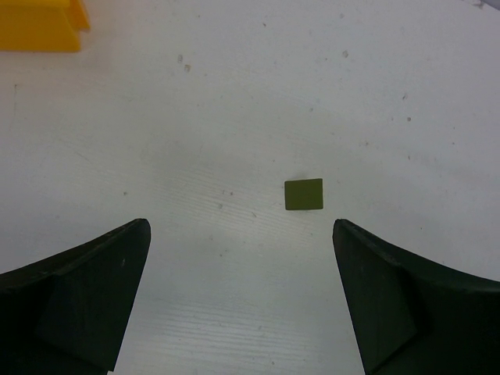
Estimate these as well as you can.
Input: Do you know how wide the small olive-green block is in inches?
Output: Roughly 1.4 inches
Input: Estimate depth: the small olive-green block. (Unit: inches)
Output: Roughly 11.7 inches
